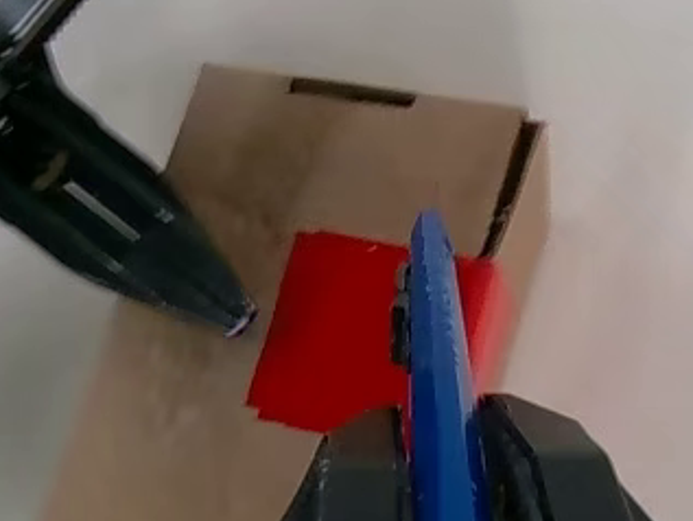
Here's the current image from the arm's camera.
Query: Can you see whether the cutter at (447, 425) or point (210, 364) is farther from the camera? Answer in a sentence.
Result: In terms of distance to the camera, between the cutter at (447, 425) and point (210, 364) the larger belongs to point (210, 364).
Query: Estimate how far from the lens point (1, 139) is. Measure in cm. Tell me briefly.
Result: The distance between the lens and point (1, 139) is 20.2 cm.
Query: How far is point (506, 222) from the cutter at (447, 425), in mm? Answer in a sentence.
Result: Going straight from point (506, 222) to the cutter at (447, 425) covers 114 mm.
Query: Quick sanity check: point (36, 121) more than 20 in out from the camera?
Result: No
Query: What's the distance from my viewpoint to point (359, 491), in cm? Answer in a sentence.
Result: In this image, the depth of point (359, 491) is roughly 7.0 cm.
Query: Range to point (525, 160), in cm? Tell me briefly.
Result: Measured from the camera, point (525, 160) is 19.3 cm away.
